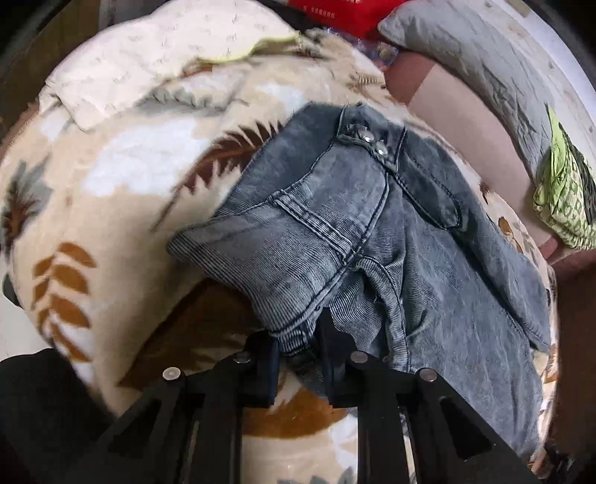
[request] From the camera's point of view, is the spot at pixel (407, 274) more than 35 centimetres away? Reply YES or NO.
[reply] NO
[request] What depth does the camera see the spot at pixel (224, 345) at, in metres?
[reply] About 0.100 metres.
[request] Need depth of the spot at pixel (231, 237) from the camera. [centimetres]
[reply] The camera is 10.6 centimetres from the spot at pixel (231, 237).
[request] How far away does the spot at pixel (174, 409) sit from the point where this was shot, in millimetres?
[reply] That's 48 millimetres.
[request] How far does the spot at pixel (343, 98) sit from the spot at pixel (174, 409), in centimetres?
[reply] About 36.2 centimetres apart.
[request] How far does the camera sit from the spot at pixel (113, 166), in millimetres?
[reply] The camera is 111 millimetres from the spot at pixel (113, 166).
